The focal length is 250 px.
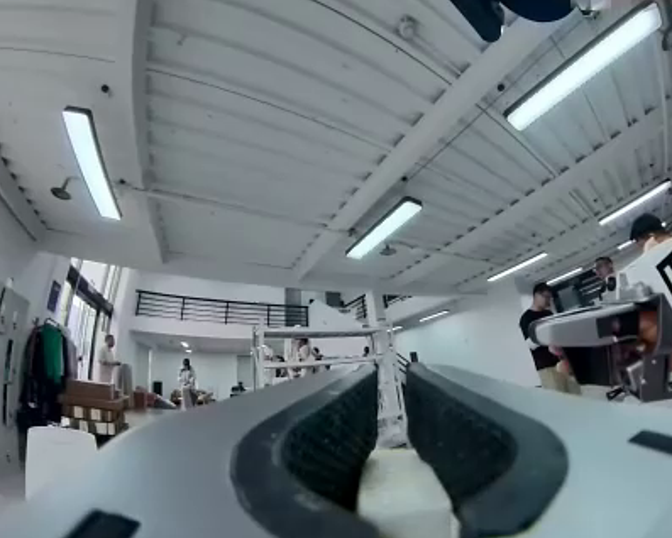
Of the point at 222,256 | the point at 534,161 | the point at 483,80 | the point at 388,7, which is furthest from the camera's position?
the point at 222,256

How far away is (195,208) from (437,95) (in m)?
2.52

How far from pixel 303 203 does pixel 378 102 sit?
1321 millimetres

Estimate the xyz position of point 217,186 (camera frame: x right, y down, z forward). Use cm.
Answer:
(-113.2, -74.4, 228.9)

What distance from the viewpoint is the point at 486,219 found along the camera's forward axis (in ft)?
10.01

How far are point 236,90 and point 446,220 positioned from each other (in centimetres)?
271.6

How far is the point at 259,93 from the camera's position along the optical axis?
4.775ft

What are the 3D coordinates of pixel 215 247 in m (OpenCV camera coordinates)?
(-1.619, -0.260, 3.377)

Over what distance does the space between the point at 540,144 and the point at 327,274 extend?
3517 mm

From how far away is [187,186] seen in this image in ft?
7.38

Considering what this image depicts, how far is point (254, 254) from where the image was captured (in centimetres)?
361.5

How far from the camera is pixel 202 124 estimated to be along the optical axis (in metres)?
1.64

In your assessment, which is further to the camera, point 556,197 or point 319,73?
point 556,197

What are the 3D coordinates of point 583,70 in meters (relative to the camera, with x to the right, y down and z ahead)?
(1.354, -1.120, 0.764)

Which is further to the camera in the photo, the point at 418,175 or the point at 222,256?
the point at 222,256

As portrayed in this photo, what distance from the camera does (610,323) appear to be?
5.99 inches

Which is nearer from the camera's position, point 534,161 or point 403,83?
point 403,83

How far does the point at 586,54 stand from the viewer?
67.9cm

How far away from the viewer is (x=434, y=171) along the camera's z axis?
219.7 cm

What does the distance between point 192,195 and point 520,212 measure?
3812 mm

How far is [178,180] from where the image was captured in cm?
215.1

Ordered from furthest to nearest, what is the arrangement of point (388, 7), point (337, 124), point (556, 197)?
1. point (556, 197)
2. point (337, 124)
3. point (388, 7)

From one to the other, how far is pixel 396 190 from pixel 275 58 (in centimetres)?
164.0
